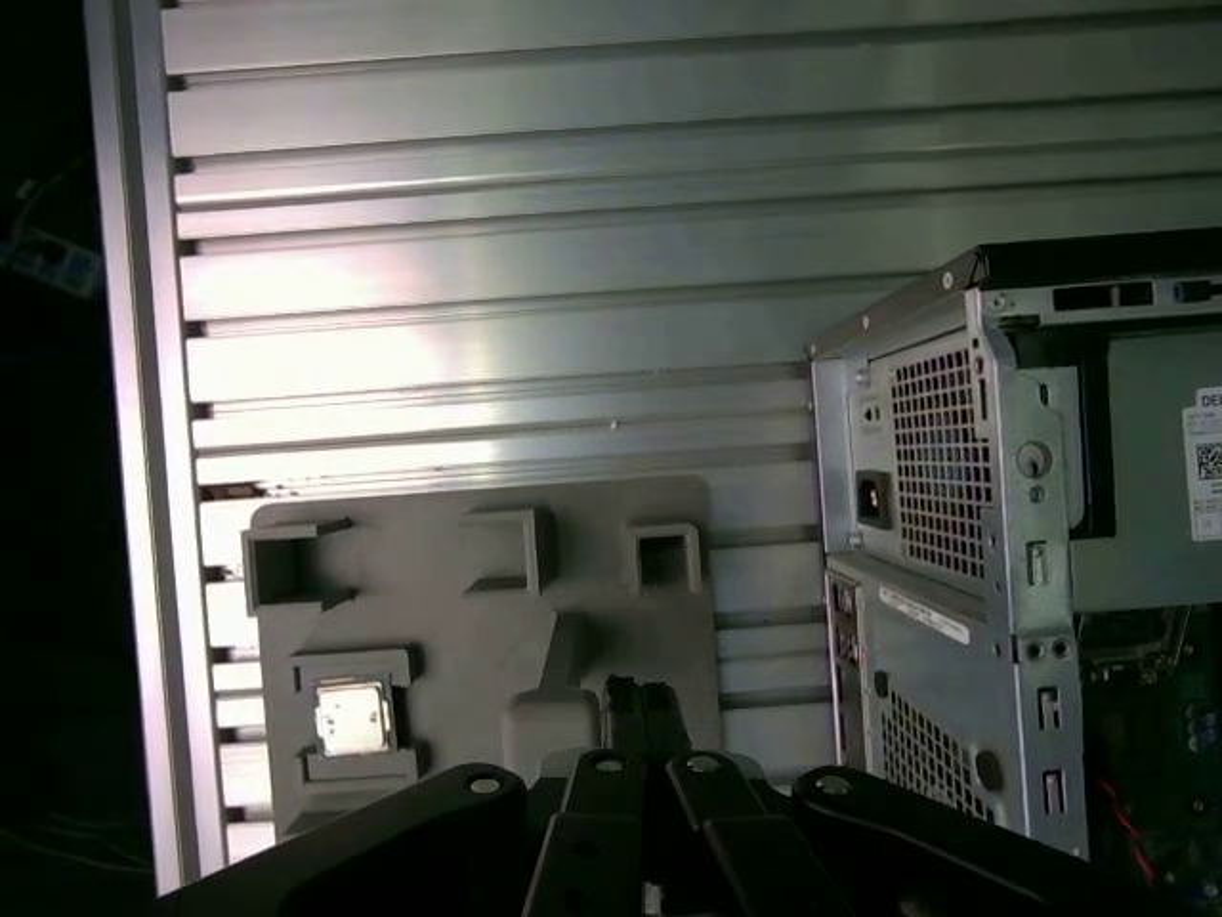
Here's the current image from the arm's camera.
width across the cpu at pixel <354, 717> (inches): 1.4
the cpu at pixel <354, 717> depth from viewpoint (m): 0.349
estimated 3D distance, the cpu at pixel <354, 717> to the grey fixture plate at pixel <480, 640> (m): 0.067
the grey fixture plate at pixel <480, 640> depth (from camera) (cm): 36.1
